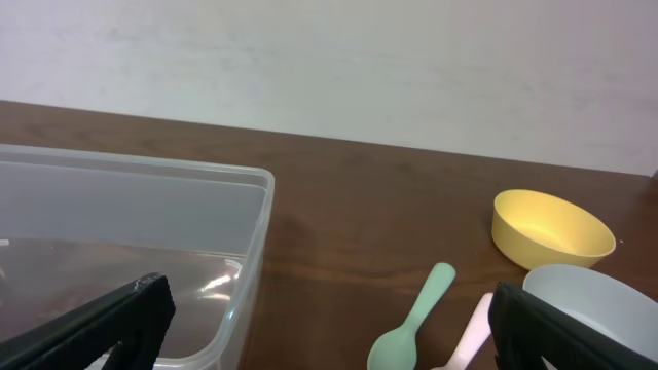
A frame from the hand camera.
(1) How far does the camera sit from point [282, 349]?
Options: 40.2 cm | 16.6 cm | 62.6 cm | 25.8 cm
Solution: 25.8 cm
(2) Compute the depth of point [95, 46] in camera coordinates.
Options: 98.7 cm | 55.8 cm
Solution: 55.8 cm
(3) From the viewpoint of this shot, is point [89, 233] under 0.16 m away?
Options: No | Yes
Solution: No
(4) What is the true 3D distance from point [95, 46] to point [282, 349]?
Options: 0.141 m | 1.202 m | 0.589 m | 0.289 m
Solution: 0.589 m
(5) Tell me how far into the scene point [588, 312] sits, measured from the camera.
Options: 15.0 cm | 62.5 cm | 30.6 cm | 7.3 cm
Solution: 30.6 cm
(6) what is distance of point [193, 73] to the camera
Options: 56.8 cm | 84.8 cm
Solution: 56.8 cm
